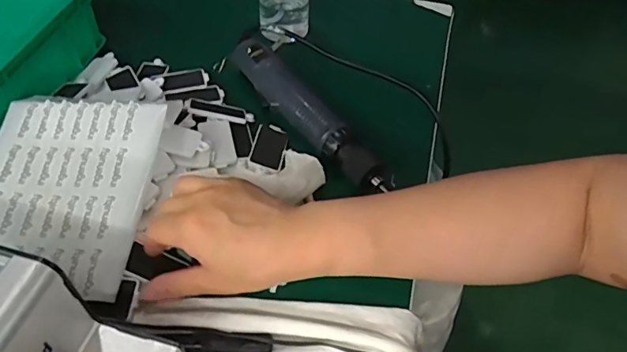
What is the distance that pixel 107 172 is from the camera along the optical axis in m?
0.393

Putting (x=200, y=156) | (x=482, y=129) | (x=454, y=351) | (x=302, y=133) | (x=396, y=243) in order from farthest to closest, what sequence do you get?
(x=482, y=129) > (x=454, y=351) > (x=302, y=133) > (x=200, y=156) > (x=396, y=243)

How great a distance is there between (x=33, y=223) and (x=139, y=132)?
0.347ft

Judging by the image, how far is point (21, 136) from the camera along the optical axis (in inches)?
16.07

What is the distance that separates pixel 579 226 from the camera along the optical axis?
322mm

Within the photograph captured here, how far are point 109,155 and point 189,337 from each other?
0.160 meters

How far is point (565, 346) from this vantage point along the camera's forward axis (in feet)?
3.403

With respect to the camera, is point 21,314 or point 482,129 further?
point 482,129

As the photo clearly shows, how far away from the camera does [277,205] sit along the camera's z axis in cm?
35.6

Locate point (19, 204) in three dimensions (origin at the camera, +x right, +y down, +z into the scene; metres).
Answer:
(-0.229, 0.022, 0.380)

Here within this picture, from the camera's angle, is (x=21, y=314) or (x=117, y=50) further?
(x=117, y=50)

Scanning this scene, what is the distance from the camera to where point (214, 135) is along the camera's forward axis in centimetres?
47.2

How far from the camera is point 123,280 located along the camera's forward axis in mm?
367

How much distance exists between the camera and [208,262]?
33.4 cm

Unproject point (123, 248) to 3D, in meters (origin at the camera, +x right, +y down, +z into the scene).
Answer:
(-0.142, 0.054, 0.366)

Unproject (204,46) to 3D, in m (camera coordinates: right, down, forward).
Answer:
(-0.184, -0.221, 0.829)

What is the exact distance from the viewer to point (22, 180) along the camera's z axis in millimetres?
390

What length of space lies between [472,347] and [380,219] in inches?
35.10

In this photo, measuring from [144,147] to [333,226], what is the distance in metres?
0.176

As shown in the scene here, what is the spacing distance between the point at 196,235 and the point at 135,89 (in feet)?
0.835

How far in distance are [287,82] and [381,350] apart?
28.1 centimetres

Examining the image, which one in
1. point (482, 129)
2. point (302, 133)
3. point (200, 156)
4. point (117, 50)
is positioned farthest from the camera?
point (482, 129)

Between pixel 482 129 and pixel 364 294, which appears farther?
pixel 482 129
